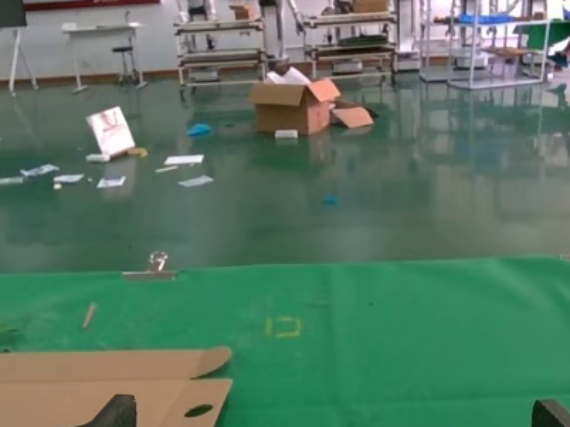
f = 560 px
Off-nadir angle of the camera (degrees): 69
